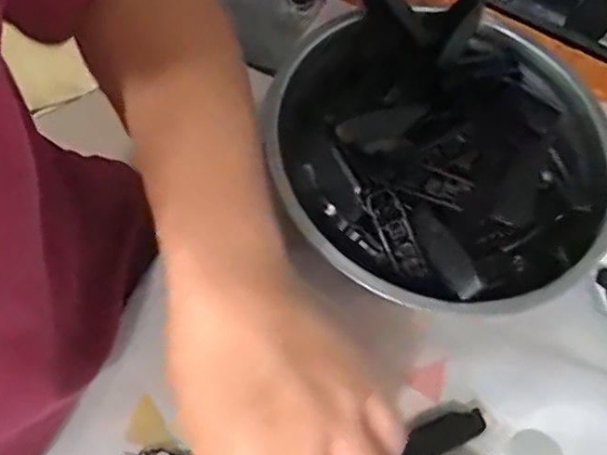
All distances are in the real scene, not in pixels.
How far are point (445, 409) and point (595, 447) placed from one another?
8.8 cm

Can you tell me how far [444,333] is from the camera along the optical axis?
35.9 centimetres

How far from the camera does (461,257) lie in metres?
0.32

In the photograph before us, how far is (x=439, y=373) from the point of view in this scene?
1.171 feet

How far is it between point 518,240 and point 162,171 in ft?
0.63

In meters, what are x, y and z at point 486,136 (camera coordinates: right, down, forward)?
(0.103, -0.051, 0.363)

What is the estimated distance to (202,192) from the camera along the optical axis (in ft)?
0.87

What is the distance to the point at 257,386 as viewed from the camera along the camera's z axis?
0.23 metres

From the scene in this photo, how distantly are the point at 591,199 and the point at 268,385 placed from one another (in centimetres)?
23.3

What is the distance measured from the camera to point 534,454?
1.164ft

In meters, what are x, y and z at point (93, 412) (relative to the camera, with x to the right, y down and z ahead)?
(-0.109, 0.097, 0.325)

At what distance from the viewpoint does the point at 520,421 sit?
0.36 metres

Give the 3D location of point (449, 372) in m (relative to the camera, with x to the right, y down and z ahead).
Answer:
(0.082, 0.083, 0.359)

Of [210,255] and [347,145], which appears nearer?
[210,255]

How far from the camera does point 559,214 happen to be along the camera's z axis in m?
0.35

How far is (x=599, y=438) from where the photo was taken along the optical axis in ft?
1.18

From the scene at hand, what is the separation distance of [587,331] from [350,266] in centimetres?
16.2
